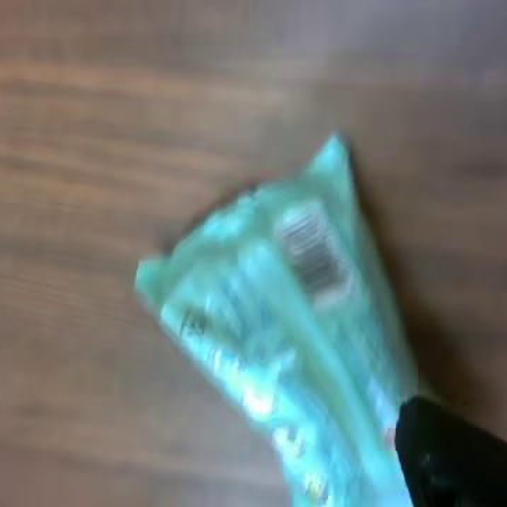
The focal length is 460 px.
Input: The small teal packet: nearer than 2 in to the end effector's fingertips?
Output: No
